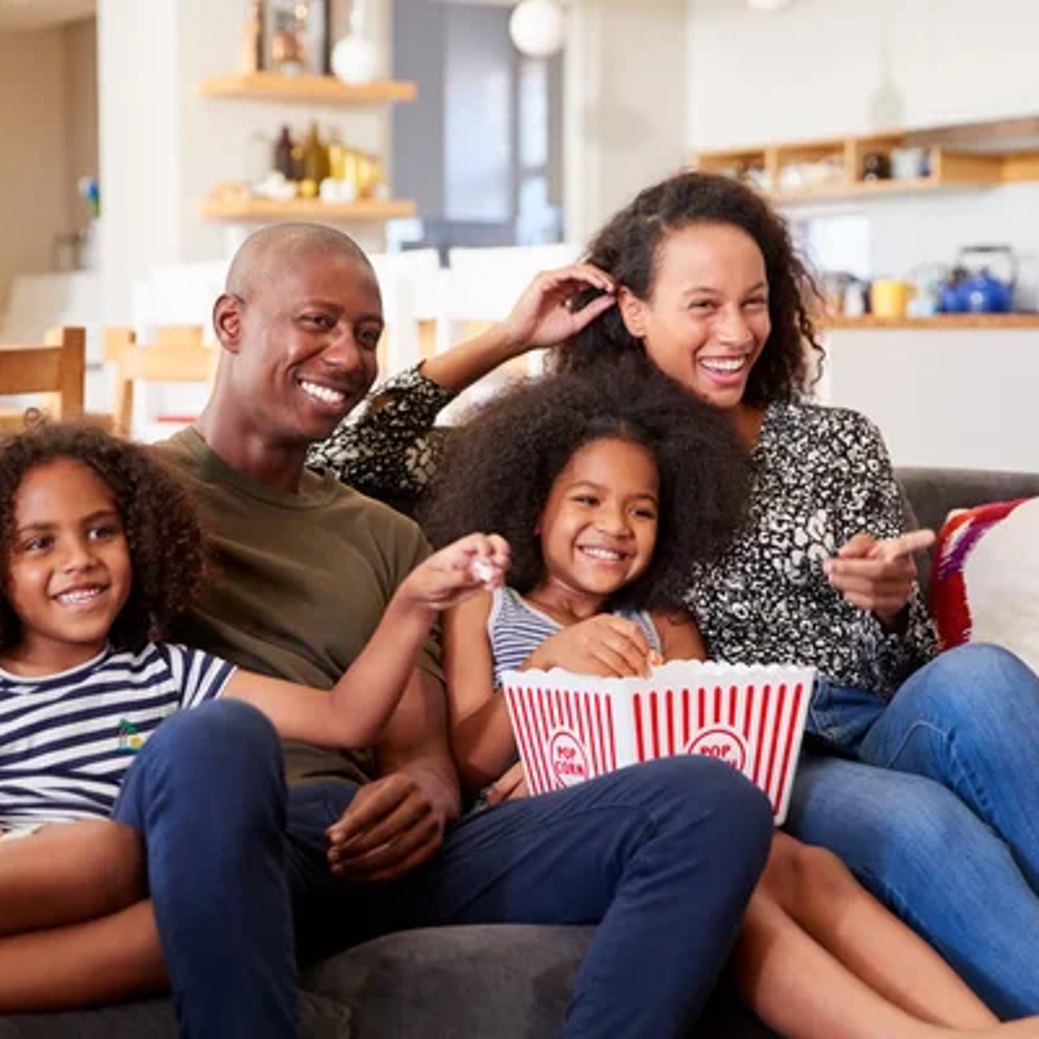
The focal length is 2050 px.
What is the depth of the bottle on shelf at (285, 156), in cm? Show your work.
Endpoints: (285, 124), (285, 181)
Real span ~ 21.0 cm
Span in pixels = 181 - 124 = 57 px
Distance from the camera = focal length * real span / span in pixels = 2050 * 21.0 / 57 = 755.3 cm
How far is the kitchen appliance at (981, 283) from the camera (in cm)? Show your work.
Endpoints: (937, 283), (1016, 283)
Real span ~ 31.6 cm
Span in pixels = 1016 - 937 = 79 px
Distance from the camera = focal length * real span / span in pixels = 2050 * 31.6 / 79 = 820.0 cm
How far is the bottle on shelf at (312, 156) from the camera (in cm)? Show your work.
Endpoints: (314, 123), (314, 197)
Real span ~ 27.5 cm
Span in pixels = 197 - 123 = 74 px
Distance from the camera = focal length * real span / span in pixels = 2050 * 27.5 / 74 = 761.8 cm
